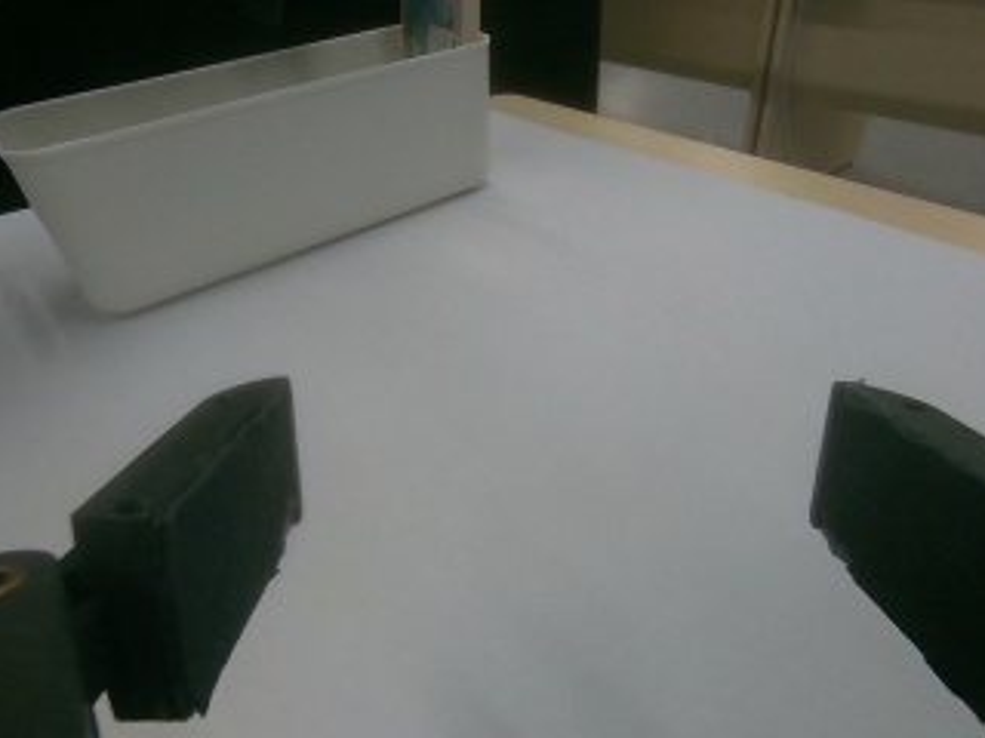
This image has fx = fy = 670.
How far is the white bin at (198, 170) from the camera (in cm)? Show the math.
True span ≈ 25.4 cm
Opposite edges: (42, 216), (484, 120)
Span in the image = √((484 - 42)² + (216 - 120)²) = 452 px
Depth = focal length · true span / span in the image = 670 · 25.4 / 452 = 37.7 cm
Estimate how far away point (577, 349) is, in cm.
31.3
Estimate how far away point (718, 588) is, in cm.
20.9
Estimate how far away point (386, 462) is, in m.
0.26
